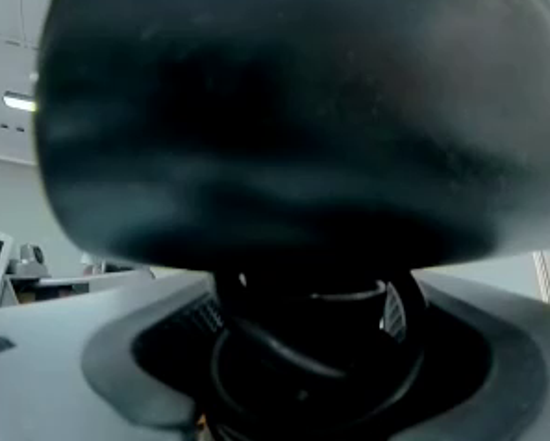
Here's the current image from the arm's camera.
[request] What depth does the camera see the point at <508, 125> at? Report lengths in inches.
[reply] 2.0 inches
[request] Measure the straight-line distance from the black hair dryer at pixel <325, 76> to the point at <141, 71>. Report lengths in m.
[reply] 0.035 metres
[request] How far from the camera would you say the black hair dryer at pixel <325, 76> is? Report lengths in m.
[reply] 0.046 metres
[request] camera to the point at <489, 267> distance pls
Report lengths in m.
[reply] 1.024 metres
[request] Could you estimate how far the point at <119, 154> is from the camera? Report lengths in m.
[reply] 0.054 metres
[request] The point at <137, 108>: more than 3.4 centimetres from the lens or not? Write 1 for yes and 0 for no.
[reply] 1
